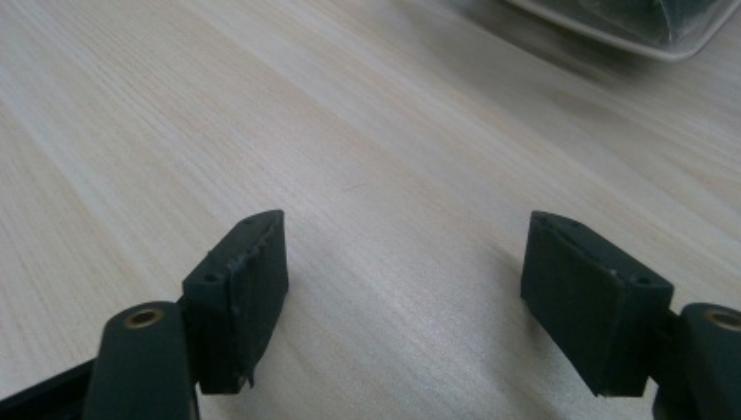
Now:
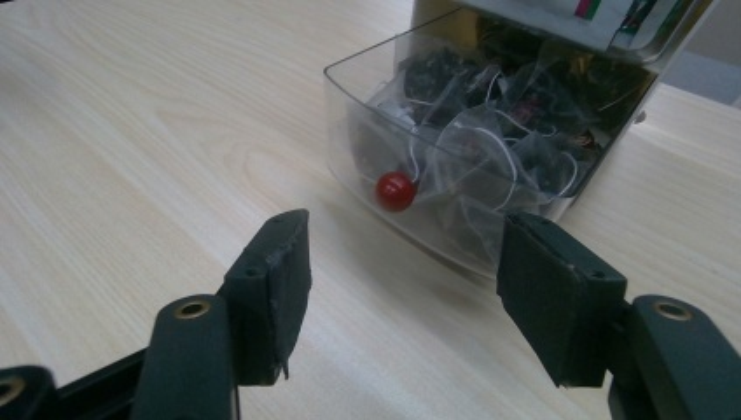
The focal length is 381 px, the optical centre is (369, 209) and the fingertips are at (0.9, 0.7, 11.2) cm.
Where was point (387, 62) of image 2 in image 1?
out of view
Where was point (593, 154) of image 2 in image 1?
out of view
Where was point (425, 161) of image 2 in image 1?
out of view
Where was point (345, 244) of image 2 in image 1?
[422, 41]
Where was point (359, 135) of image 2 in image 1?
out of view
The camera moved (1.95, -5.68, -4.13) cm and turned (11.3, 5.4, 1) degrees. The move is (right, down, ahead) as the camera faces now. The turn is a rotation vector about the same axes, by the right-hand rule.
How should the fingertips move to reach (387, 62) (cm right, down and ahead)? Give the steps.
Match in image 1: out of view, so can't triangulate
Depth by eye ≈ 20.2 cm
Right of the camera = (x - centre x) * depth / focal length = (387 - 369) * 20.2 / 381 = 1.0 cm
Down from the camera = (y - centre y) * depth / focal length = (62 - 209) * 20.2 / 381 = -7.8 cm
Offset = (right, down, depth) - fingertips = (1.0, -7.8, 20.2) - (0.9, 0.7, 11.2) = (0.1, -8.5, 9.0) cm
Would closing now pinch that exact spot? no
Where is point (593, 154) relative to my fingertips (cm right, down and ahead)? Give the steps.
Match in image 1: out of view, so can't triangulate
Depth by eye ≈ 19.5 cm
Right of the camera = (x - centre x) * depth / focal length = (593 - 369) * 19.5 / 381 = 11.5 cm
Down from the camera = (y - centre y) * depth / focal length = (154 - 209) * 19.5 / 381 = -2.8 cm
Offset = (right, down, depth) - fingertips = (11.5, -2.8, 19.5) - (0.9, 0.7, 11.2) = (10.6, -3.5, 8.3) cm
Would closing now pinch that exact spot? no
